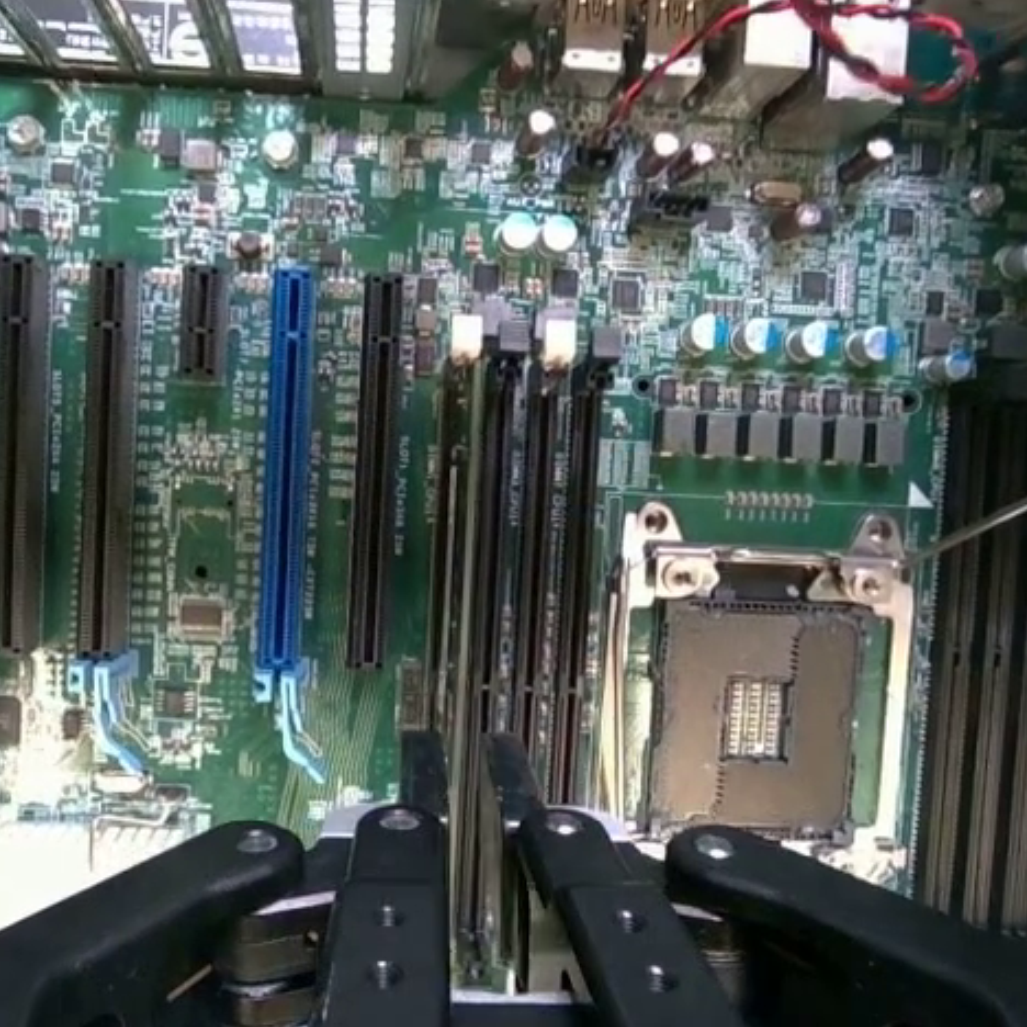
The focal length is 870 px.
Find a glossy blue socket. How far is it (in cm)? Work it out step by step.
Position in the image: (281, 472)
Edge pixels: (280, 674), (293, 266)
Size in pixels = sqrt((293 - 280)^2 + (674 - 266)^2) = 408 px
True size: about 9.1 cm
Depth = focal length * true size / size in pixels = 870 * 9.1 / 408 = 19.4 cm
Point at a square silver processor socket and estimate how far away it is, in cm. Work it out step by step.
Position in the image: (755, 716)
Edge pixels: (662, 710), (851, 724)
Size in pixels = sqrt((851 - 662)^2 + (724 - 710)^2) = 190 px
True size: about 4.8 cm
Depth = focal length * true size / size in pixels = 870 * 4.8 / 190 = 22.0 cm
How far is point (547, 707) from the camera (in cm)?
20.7
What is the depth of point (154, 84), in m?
0.197
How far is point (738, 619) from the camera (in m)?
0.208
